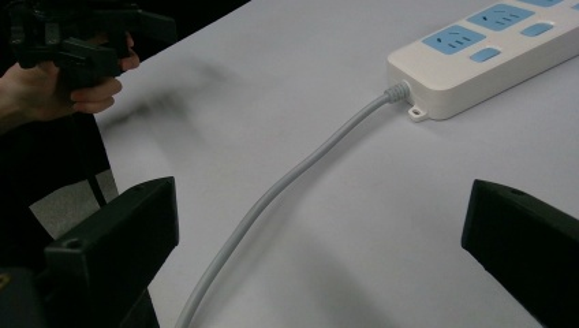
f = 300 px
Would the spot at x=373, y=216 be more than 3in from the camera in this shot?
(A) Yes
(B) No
A
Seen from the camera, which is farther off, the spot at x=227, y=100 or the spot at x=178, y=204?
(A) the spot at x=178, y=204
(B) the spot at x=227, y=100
B
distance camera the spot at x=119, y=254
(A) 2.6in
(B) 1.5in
A
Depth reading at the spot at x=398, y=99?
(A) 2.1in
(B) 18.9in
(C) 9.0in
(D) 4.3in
C
